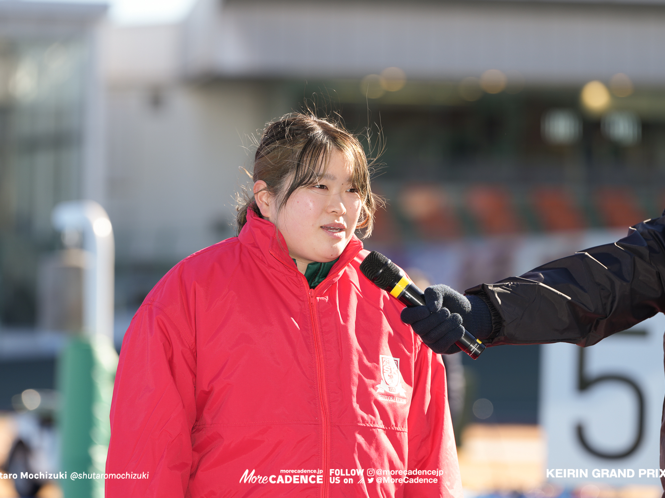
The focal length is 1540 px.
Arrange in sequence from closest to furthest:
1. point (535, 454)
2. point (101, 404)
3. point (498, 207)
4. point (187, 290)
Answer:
1. point (187, 290)
2. point (101, 404)
3. point (535, 454)
4. point (498, 207)

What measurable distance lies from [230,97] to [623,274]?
34049mm

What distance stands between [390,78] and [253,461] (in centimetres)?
3118

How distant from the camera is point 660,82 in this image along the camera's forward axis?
3458 centimetres

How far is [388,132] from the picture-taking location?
3755 centimetres

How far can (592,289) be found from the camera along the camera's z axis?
3.87m

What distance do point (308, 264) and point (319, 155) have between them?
354 millimetres

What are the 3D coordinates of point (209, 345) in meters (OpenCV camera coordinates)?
(-0.29, 0.23, 3.62)

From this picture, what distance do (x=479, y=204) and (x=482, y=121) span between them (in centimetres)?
452

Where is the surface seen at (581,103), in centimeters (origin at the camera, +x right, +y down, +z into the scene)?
(624, -365, 3840)

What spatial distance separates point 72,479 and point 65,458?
22cm

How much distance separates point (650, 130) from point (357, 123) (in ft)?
26.4

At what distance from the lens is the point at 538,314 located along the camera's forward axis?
3.78 meters

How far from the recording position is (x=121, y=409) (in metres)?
3.54

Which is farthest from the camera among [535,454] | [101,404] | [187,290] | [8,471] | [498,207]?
[498,207]

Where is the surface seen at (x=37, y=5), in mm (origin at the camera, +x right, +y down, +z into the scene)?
(-6121, -5052, 31913)

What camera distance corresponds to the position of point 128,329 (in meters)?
3.77

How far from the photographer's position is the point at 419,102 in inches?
1455

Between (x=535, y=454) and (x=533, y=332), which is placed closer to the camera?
(x=533, y=332)

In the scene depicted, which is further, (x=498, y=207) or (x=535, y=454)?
(x=498, y=207)

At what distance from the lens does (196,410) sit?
365 cm

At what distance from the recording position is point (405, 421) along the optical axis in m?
3.87

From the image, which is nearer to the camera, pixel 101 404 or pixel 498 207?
pixel 101 404
